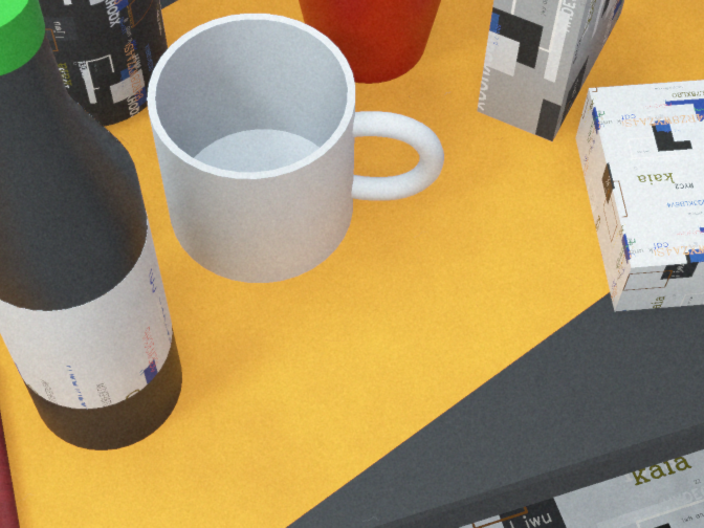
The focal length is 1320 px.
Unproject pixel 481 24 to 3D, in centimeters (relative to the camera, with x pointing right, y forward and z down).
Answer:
(6.2, 63.1, -11.4)

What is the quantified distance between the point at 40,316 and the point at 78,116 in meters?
0.074

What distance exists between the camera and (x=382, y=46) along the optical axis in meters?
0.583

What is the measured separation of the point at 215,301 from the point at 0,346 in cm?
9.0

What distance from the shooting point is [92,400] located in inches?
18.85

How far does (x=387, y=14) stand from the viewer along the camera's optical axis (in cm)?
55.9

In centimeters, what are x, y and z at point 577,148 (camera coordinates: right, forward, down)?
(10.1, 59.5, -5.2)

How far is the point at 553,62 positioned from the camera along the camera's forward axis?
552 millimetres

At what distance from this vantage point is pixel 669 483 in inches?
49.55

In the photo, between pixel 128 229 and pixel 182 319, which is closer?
pixel 128 229

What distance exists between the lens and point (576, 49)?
545 mm

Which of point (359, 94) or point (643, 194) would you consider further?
point (359, 94)

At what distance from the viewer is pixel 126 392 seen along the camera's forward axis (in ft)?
1.582

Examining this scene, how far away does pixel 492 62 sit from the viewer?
57.1 centimetres

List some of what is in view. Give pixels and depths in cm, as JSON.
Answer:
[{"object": "mug", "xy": [268, 122], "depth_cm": 58.9}, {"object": "bottle", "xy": [53, 228], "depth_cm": 39.0}]

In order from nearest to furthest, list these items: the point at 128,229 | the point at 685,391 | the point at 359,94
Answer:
the point at 128,229 → the point at 685,391 → the point at 359,94

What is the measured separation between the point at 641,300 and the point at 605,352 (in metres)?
0.026

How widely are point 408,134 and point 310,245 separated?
0.064m
